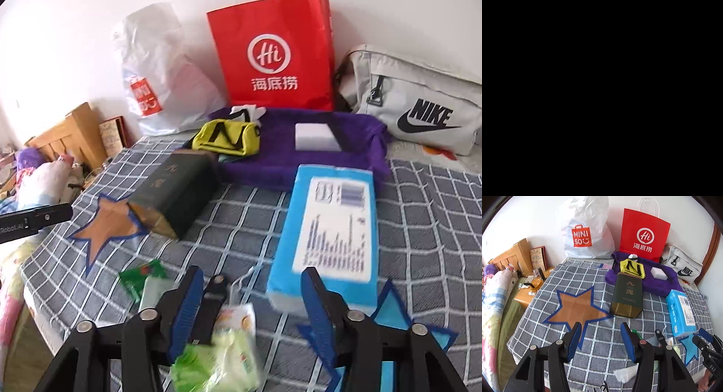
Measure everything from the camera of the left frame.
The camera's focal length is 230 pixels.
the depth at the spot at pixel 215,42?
0.399 m from the camera.
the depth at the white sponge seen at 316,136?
0.349 m from the camera.
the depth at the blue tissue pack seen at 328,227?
0.186 m from the camera.
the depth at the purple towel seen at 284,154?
0.371 m from the camera.
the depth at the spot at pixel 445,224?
0.207 m from the camera.
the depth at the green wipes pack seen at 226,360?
0.143 m from the camera.
